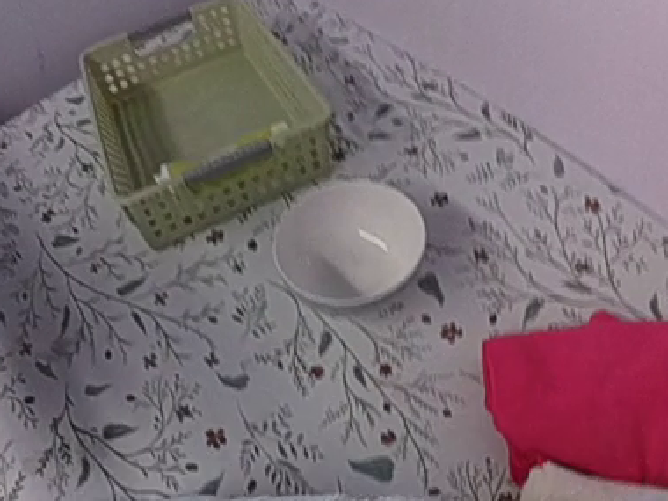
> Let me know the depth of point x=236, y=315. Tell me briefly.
Looks like 19.7 inches.
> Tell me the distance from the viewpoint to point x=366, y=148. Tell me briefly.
I'd estimate 23.8 inches.
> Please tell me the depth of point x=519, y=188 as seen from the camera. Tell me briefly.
It's 21.6 inches away.
